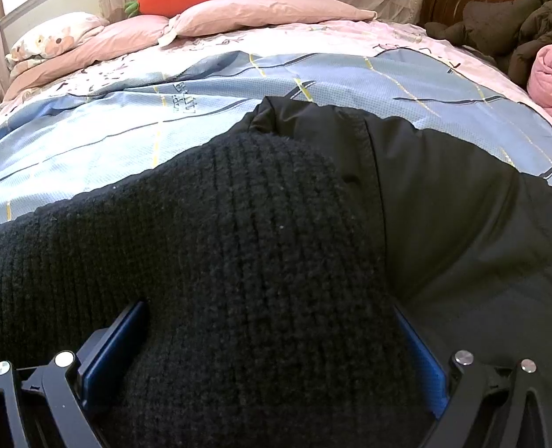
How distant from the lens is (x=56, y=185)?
0.604 ft

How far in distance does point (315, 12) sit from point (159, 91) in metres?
0.696

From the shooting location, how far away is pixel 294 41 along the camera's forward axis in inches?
18.48

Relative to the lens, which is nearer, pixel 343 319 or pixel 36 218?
pixel 343 319

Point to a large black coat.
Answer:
[490, 255]

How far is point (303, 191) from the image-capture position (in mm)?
90

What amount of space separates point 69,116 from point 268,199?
1.296 feet

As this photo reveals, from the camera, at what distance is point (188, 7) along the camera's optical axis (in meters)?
0.719

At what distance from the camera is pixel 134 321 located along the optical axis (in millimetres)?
87

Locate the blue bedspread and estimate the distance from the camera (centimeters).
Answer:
[139, 141], 22.3 centimeters

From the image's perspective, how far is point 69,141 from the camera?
239 millimetres

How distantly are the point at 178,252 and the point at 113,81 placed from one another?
471 millimetres

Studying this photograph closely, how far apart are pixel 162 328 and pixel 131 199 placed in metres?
0.055

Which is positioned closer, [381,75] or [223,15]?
[381,75]

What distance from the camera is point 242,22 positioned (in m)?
0.607

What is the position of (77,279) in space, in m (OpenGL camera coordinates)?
(-0.085, -0.024, -0.092)

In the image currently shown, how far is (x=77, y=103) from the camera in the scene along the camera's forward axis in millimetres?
312

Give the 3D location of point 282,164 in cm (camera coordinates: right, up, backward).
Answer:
(0.2, 2.1, -9.5)

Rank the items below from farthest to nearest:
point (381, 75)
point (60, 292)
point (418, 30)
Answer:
point (418, 30), point (381, 75), point (60, 292)
